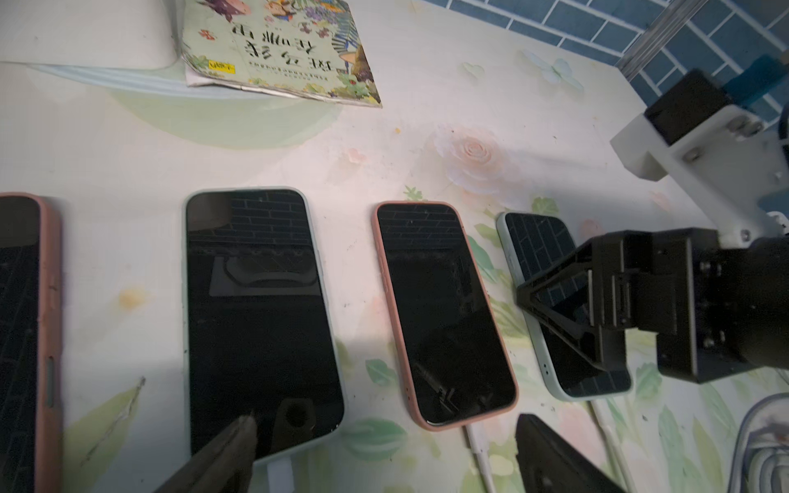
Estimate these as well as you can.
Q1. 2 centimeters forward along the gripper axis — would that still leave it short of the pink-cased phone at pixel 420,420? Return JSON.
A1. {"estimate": true}

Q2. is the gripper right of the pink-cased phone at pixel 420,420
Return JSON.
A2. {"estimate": false}

